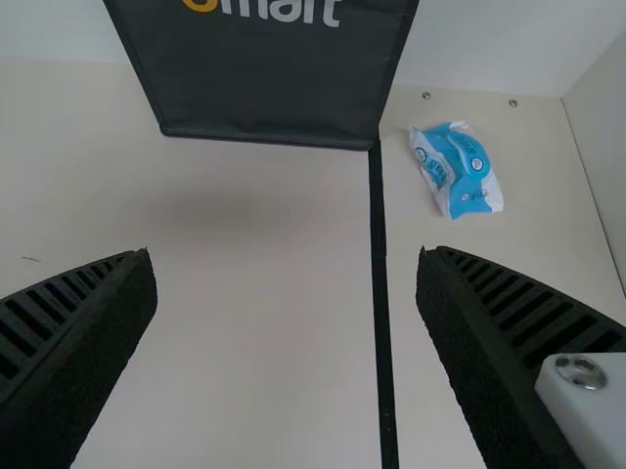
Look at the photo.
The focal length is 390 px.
Would you say the blue-white packet is wider than 4 inches? Write 1 for yes and 0 for no.
0
What's the distance from my viewpoint to the black strip at (377,197)? Round it. Write numbers in words.
twenty inches
Along the viewing direction, how far away is the blue-white packet? Round it. Write numbers in words.
eighteen inches
